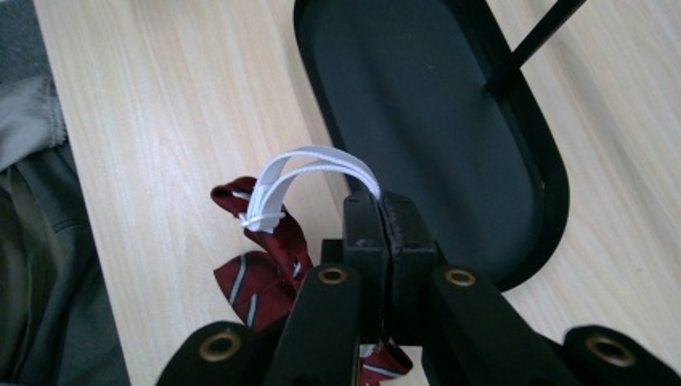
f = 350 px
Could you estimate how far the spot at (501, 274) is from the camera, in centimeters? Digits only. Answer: 26.5
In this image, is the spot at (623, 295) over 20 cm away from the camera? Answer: Yes.
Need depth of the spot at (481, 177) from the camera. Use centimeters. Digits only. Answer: 27.9
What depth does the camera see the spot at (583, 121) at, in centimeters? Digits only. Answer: 29.3
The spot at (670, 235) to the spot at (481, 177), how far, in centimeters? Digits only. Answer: 15.8
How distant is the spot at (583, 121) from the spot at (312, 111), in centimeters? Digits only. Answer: 22.9
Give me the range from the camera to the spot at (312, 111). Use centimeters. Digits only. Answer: 29.0
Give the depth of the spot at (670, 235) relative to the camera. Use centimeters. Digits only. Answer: 27.7
